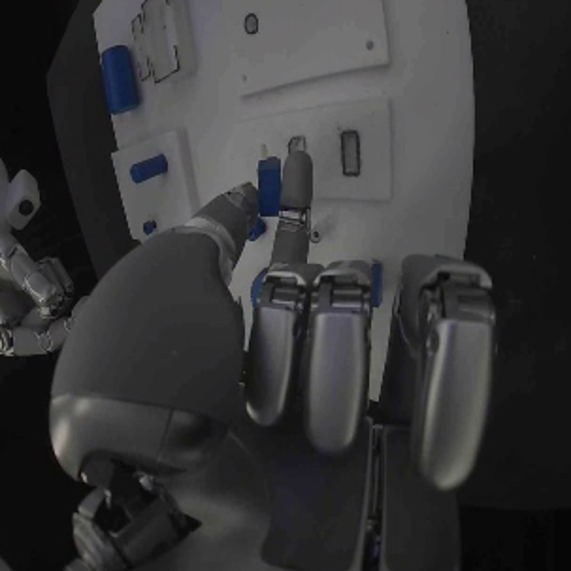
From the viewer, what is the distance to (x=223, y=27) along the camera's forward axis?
6.02 inches

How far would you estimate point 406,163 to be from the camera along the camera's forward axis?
148 millimetres

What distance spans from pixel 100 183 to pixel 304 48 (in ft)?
1.212

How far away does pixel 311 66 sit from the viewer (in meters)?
0.139

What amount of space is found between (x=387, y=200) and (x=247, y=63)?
0.404 ft

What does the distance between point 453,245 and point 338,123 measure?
0.099 m

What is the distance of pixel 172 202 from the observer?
9.43 inches

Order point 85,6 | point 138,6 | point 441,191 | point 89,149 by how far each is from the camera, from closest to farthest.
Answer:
point 441,191 → point 138,6 → point 85,6 → point 89,149

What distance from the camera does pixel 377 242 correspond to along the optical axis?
7.00 inches

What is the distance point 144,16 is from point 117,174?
0.547 feet

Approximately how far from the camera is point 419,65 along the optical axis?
0.119 m

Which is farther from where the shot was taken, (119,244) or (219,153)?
(119,244)

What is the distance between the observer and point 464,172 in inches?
5.27

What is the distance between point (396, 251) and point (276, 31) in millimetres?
144

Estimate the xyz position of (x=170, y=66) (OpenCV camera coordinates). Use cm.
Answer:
(-9.1, -14.4, 16.6)

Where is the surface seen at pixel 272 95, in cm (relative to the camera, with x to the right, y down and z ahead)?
(-0.6, -10.8, 16.4)

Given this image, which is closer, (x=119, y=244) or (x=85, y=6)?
(x=85, y=6)

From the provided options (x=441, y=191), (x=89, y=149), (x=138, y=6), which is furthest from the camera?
(x=89, y=149)

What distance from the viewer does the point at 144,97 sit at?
21.4 cm

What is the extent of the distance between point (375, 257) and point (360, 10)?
0.129 metres

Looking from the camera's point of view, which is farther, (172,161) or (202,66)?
(172,161)

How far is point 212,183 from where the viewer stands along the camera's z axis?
0.222m

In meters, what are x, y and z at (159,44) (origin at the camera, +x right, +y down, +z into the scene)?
(-0.104, -0.165, 0.163)
